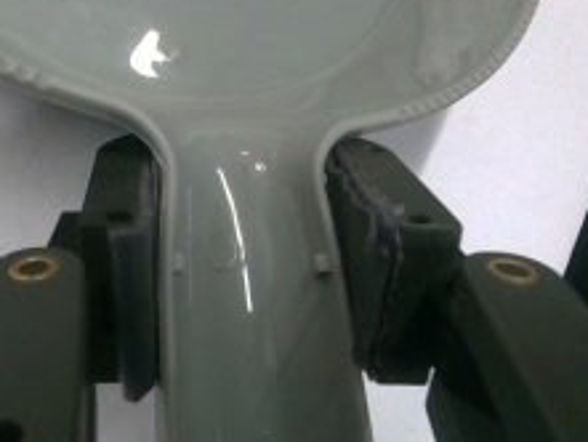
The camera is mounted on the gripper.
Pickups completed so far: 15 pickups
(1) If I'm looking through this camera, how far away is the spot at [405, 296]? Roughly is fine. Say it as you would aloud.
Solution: Nine centimetres.
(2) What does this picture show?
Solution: It shows a close-up of a robot gripper's dark fingers on both sides of the handle of a shiny grey-green object.
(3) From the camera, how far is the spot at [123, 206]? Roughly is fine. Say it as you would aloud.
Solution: Eight centimetres.
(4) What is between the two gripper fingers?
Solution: The grey-green handle
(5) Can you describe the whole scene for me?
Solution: A glossy grey-green object with a wide, rounded, shallow part and a long handle fills the middle of the view. Two dark gripper fingers sit on either side of the handle, and the surface behind is plain and whitish.
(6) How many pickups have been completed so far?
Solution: 15 pickups
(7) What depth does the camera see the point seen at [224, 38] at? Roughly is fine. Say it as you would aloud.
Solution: Thirteen centimetres.
